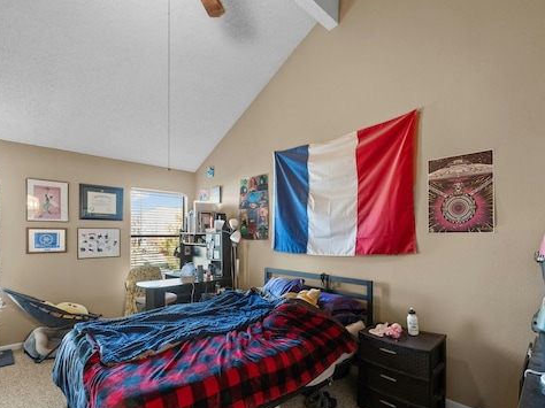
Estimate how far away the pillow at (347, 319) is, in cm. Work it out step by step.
Edges: (334, 319), (363, 315)
Real size ≈ 24.9 cm
Size in the image = √((363 - 334)² + (319 - 315)²) = 29 px
Focal length ≈ 290 px
Depth = focal length × real size / size in the image = 290 × 24.9 / 29 = 249.0 cm
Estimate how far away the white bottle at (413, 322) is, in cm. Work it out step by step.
Edges: (410, 308), (414, 336)
Real size ≈ 21.1 cm
Size in the image = √((414 - 410)² + (336 - 308)²) = 28 px
Depth = focal length × real size / size in the image = 290 × 21.1 / 28 = 218.5 cm
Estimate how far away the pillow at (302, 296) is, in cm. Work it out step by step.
Edges: (281, 296), (317, 304)
Real size ≈ 33.5 cm
Size in the image = √((317 - 281)² + (304 - 296)²) = 37 px
Depth = focal length × real size / size in the image = 290 × 33.5 / 37 = 262.6 cm
